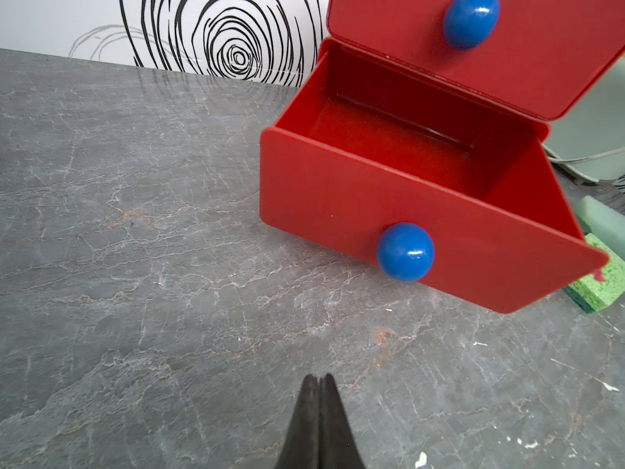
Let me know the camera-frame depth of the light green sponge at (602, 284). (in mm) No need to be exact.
302
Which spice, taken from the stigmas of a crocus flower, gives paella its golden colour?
Saffron
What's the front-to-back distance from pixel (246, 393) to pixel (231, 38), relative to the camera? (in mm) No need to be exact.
265
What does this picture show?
It shows an empty, open red box with round blue knobs on a grey, stone-patterned surface, with the dark tip of a gripper at the bottom edge.
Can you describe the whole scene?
A glossy red container with blue knobs stands open and empty on a grey surface with veins and pale specks. Behind it is a white backdrop with black swirling lines, and a green sponge and some pale green items are partly visible at the right. A dark gripper tip pokes in from the bottom.
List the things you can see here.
Red box, blue knobs, green sponge, gripper tip
